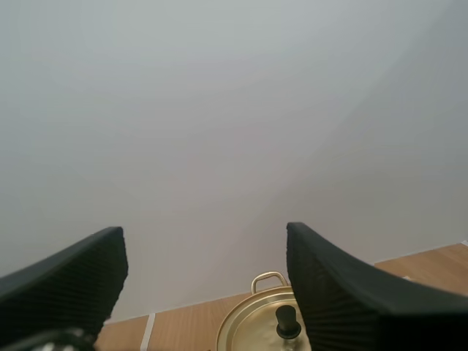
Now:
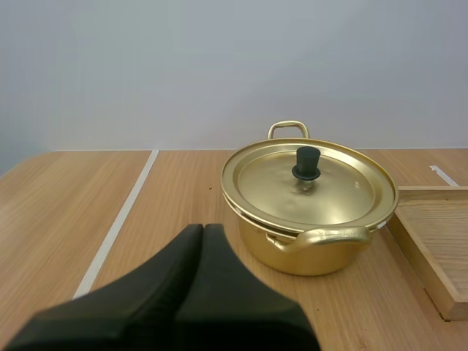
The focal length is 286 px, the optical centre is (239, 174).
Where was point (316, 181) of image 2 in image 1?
[299, 338]
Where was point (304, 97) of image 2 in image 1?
[276, 240]
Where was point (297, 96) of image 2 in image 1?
[269, 240]
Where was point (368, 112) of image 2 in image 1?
[334, 240]
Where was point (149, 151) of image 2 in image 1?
[146, 317]
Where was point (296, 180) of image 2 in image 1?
[282, 340]
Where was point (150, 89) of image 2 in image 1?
[141, 261]
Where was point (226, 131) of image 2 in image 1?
[215, 283]
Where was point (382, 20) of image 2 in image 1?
[319, 172]
